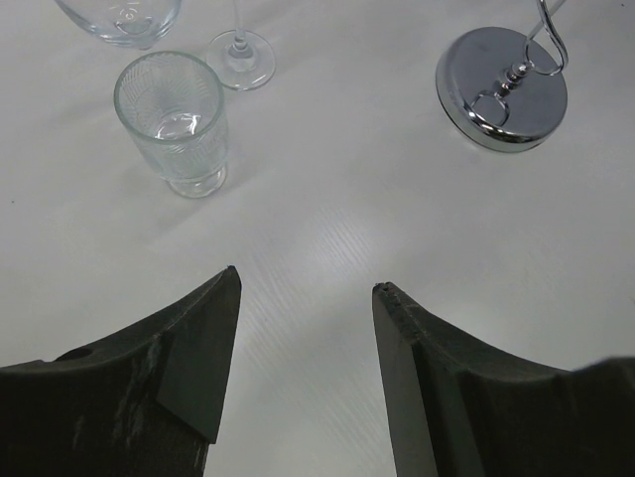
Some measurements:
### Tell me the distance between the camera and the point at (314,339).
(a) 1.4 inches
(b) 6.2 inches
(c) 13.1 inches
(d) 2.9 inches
c

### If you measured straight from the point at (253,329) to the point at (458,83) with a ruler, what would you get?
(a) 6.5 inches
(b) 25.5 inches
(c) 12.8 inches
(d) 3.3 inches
c

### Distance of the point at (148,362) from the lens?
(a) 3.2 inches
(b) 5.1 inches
a

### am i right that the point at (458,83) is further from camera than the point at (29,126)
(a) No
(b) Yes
b

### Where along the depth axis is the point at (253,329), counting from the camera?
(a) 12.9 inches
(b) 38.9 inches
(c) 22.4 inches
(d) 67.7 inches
a

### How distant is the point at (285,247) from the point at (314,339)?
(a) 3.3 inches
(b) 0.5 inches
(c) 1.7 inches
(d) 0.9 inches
a

